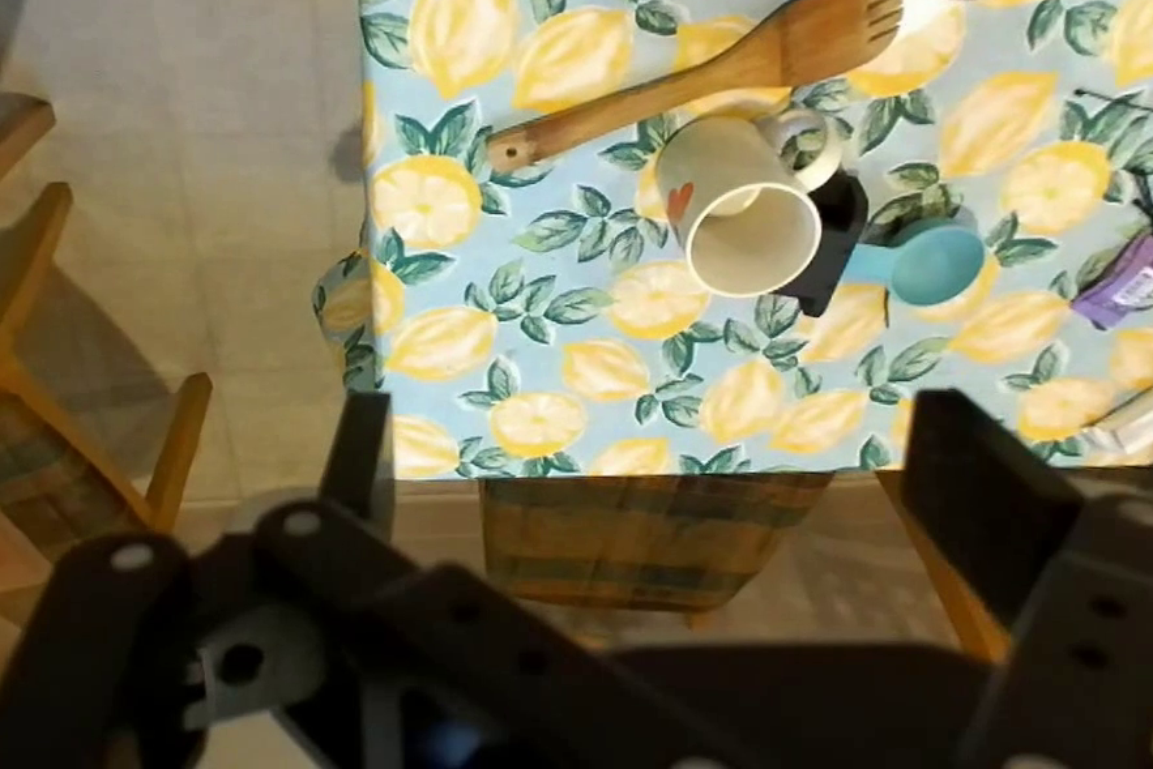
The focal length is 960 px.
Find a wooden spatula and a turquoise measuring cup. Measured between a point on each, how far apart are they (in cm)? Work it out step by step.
Wooden spatula: pixel (729, 71), depth ≈ 60.7 cm
Turquoise measuring cup: pixel (936, 264), depth ≈ 70.3 cm
Offset in the image plane ≈ 21.3 cm
Depth offset = 70.3 - 60.7 = 9.6 cm
Distance = √(offset in the image plane² + depth offset²) = √(21.3² + 9.6²) = 23.4 cm
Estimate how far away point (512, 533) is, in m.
1.31
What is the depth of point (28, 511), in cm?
122.7
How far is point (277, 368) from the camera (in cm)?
173.0
